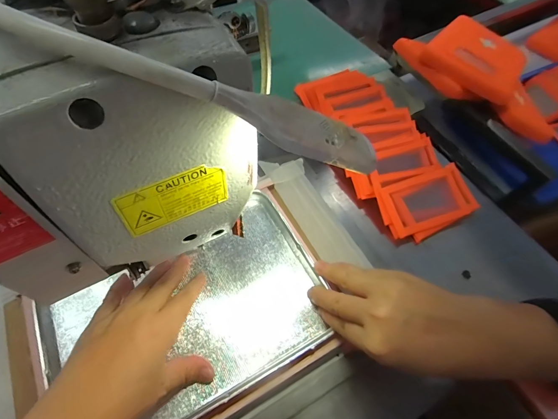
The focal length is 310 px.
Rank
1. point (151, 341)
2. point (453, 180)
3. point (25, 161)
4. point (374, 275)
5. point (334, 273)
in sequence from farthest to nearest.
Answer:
point (453, 180) → point (334, 273) → point (374, 275) → point (151, 341) → point (25, 161)

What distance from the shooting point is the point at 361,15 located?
1.055 meters

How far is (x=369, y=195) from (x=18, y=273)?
1.149 feet

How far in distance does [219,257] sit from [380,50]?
3.644 ft

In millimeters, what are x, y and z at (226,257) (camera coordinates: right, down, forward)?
(-59, 53, 342)

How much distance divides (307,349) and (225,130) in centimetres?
22.4

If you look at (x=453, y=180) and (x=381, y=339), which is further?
(x=453, y=180)

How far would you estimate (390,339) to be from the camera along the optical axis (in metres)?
0.244

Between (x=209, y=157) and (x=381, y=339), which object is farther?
(x=381, y=339)

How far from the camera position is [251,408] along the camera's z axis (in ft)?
0.911

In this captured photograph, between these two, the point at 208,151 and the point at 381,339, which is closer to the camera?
the point at 208,151

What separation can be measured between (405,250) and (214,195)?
281 millimetres

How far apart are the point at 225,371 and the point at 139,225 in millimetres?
187

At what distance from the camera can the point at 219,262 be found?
1.107ft

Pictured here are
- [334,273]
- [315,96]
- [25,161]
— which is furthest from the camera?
[315,96]

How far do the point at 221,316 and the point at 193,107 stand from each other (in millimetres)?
232

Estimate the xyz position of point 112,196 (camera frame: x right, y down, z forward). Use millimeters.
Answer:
(-81, -6, 146)

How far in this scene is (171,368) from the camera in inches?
10.22

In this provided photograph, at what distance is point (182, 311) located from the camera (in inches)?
10.95

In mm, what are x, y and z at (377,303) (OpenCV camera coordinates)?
(76, 74, 253)

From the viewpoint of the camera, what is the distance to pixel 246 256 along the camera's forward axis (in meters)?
0.346

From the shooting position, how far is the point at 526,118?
2.104 ft

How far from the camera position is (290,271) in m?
0.343
